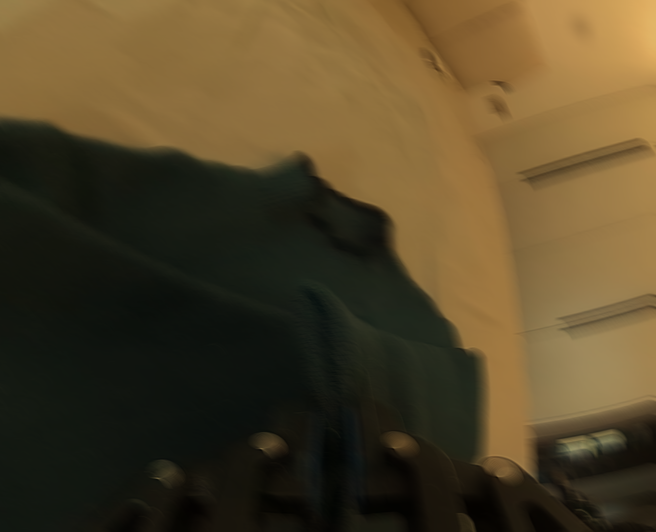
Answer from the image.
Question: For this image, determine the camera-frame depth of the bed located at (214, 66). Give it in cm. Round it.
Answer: 18

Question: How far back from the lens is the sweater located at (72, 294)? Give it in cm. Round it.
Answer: 9

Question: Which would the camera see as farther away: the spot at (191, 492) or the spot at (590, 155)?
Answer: spot at (590, 155)

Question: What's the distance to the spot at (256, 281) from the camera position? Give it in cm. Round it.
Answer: 16

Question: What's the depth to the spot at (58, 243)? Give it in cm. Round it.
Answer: 8

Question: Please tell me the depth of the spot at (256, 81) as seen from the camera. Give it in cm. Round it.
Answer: 21

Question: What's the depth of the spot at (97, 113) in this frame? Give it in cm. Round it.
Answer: 11

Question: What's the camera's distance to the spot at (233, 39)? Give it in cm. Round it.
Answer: 20

